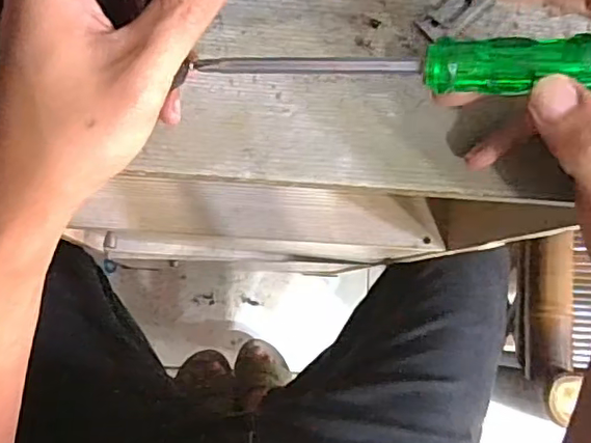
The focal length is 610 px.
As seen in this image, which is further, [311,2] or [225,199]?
[225,199]

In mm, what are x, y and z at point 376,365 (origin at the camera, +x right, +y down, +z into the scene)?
(87, 156, 655)

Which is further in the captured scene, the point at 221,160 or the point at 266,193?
the point at 266,193

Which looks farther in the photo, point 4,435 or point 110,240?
point 110,240

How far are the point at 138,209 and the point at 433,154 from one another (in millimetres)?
308

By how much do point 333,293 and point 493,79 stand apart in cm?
98.5

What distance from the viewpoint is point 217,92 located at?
0.300m

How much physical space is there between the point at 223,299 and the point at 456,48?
0.942m

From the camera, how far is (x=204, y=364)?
1.027m

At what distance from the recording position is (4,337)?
0.267m

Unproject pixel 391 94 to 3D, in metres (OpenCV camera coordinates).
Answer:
(0.047, -0.063, 0.310)

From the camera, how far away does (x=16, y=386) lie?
0.300m

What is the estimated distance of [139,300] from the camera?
1.119m

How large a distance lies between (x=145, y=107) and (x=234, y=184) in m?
0.326

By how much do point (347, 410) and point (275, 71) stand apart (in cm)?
43.9

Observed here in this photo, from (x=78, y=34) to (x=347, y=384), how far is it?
0.512 meters

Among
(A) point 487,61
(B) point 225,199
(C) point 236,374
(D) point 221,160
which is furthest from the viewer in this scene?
(C) point 236,374

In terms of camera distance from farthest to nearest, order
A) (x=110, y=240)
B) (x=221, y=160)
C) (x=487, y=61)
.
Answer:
(x=110, y=240), (x=221, y=160), (x=487, y=61)

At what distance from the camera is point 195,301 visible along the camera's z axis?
1138 mm

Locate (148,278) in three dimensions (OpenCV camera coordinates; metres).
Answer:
(-0.277, 0.107, 1.129)

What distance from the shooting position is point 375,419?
2.056ft

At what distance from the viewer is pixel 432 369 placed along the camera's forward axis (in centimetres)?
63.3

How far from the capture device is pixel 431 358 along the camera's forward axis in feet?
2.091
